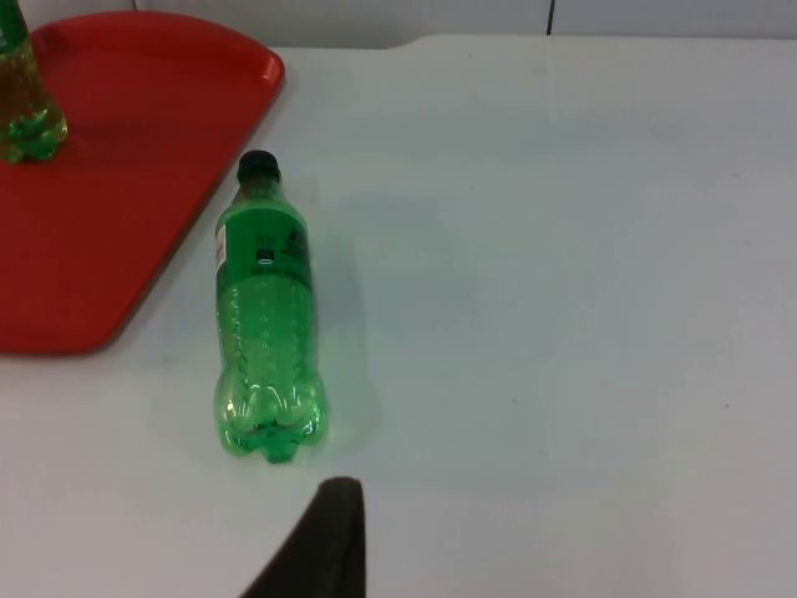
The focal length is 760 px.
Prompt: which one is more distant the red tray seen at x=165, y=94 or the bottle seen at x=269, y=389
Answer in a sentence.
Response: Between the red tray seen at x=165, y=94 and the bottle seen at x=269, y=389, the one lying at greater depth is the red tray.

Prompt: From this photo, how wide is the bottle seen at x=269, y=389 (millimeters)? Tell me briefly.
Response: Width-wise, the bottle seen at x=269, y=389 comes in at 57 mm.

